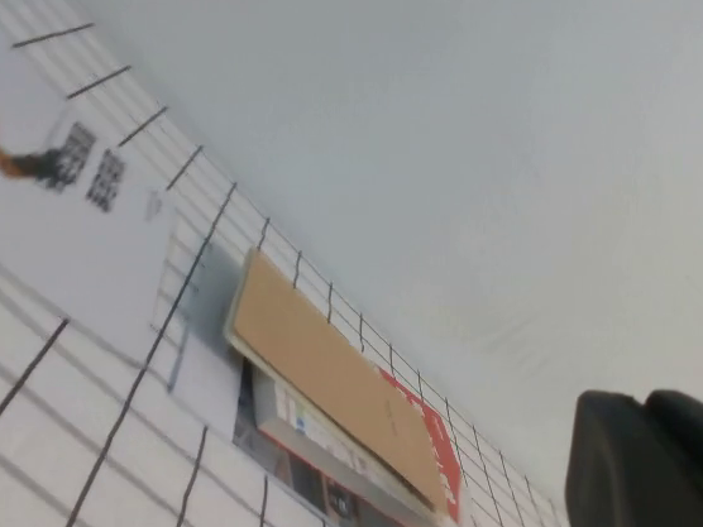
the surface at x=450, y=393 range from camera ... 85.3 centimetres
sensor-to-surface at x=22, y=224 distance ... 40.3 centimetres
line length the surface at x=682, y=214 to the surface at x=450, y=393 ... 30.3 centimetres
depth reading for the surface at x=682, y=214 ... 77.3 centimetres
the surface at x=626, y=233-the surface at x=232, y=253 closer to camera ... the surface at x=232, y=253
